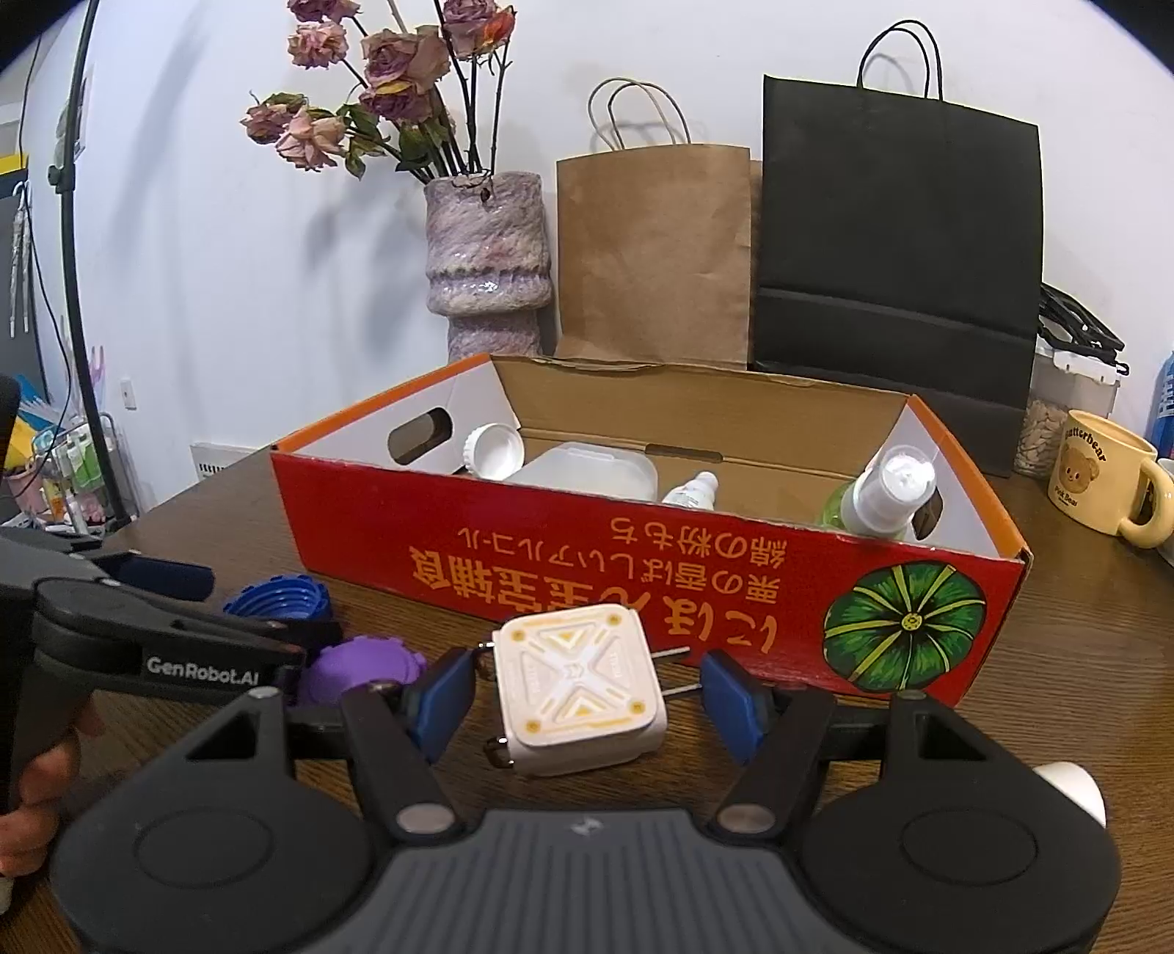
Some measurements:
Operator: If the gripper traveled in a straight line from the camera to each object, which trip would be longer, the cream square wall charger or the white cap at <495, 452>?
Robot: the white cap
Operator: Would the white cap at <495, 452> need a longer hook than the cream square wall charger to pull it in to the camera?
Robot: yes
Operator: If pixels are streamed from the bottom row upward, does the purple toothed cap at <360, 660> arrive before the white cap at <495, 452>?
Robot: yes
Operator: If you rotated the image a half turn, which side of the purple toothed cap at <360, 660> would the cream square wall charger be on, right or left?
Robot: left
